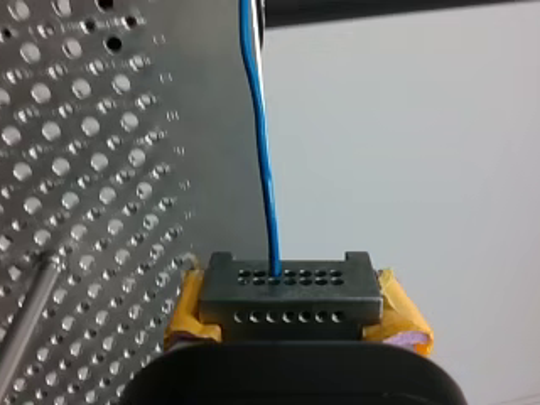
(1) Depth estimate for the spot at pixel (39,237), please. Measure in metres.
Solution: Roughly 0.294 metres from the viewpoint.
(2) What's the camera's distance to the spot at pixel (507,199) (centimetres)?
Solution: About 113.4 centimetres from the camera.
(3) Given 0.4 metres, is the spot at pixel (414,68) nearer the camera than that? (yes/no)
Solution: no
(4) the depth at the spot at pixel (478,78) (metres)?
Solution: The camera is 0.969 metres from the spot at pixel (478,78).
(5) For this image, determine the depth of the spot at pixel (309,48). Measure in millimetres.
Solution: Approximately 791 millimetres.
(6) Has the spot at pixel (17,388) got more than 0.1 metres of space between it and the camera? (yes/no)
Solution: yes
